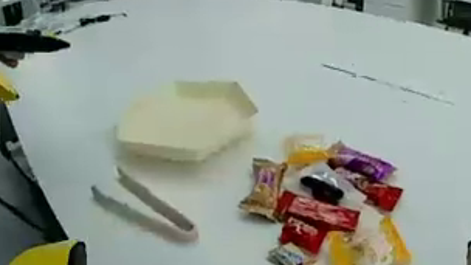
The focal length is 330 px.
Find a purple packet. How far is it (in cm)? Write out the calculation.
Location: (349, 158)
Edge pixels: (328, 151), (389, 175)
Size in the image = sqrt((389 - 328)**2 + (175 - 151)**2) = 66 px
Physical size ~ 8.0 cm
Distance = focal length * physical size / size in the image = 330 * 8.0 / 66 = 40.0 cm
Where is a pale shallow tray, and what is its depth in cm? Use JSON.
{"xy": [183, 123], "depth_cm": 47.9}
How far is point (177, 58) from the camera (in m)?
0.757
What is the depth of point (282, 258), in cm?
26.9
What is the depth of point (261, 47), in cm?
81.4
